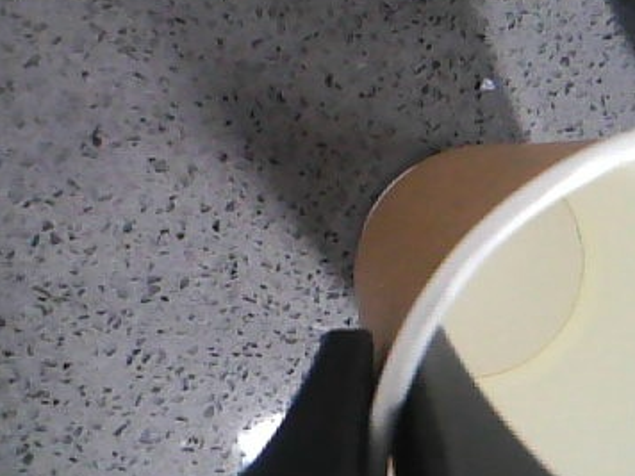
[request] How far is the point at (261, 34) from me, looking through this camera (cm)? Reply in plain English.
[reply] Looking through the camera, the point at (261, 34) is about 21.0 cm away.
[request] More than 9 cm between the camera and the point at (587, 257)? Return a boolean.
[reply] True
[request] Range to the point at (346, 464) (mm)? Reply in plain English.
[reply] The estimated depth of the point at (346, 464) from the camera is 86 mm.
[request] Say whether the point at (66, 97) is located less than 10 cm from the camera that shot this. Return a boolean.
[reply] False
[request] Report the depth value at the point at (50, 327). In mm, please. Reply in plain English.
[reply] From the viewpoint of this photo, the point at (50, 327) is 212 mm away.
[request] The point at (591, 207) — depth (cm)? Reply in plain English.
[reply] From the viewpoint of this photo, the point at (591, 207) is 20.0 cm away.
